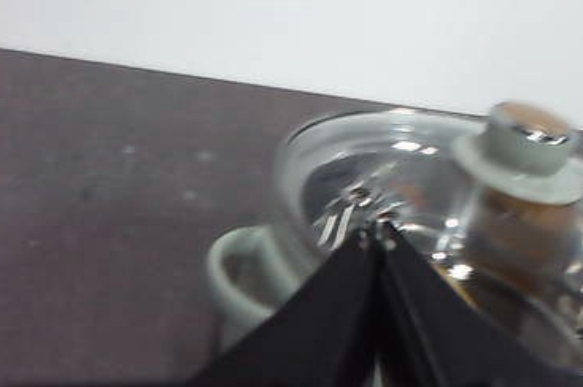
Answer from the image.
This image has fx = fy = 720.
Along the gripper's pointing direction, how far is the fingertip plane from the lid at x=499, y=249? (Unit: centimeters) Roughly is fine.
approximately 22 centimeters
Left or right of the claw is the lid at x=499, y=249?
right
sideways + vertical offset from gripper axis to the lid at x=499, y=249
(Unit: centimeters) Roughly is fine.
7 centimeters right / 14 centimeters down
